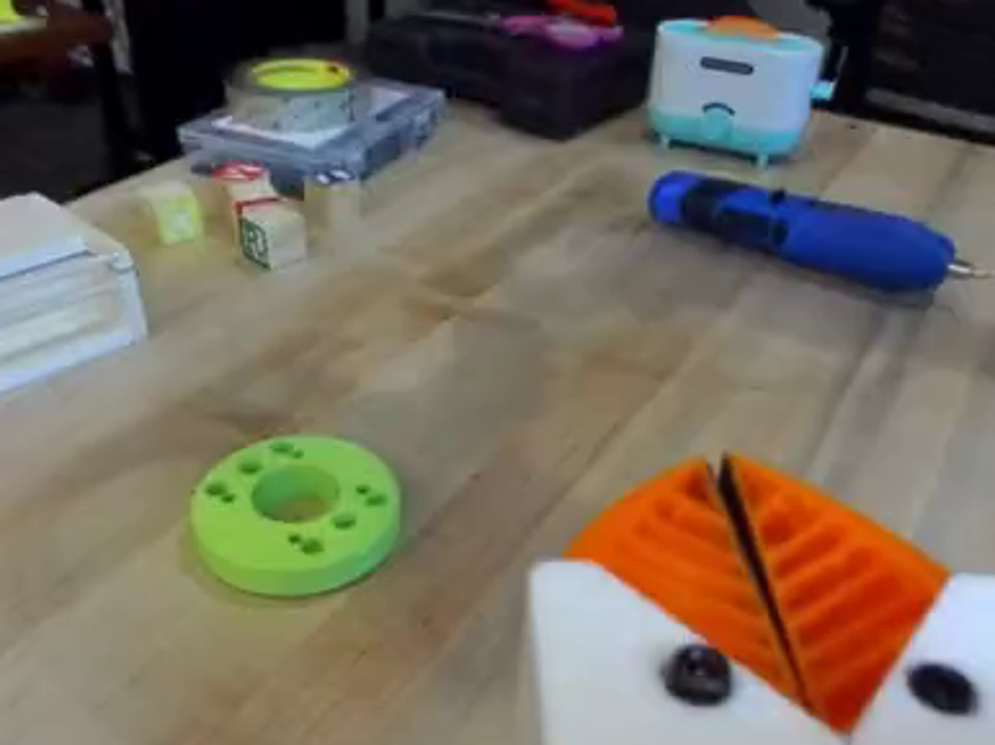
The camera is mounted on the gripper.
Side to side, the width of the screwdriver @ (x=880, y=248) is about 4.3 cm.
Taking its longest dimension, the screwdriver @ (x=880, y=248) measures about 22.8 cm.
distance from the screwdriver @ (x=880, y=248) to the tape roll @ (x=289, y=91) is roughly 43.5 cm
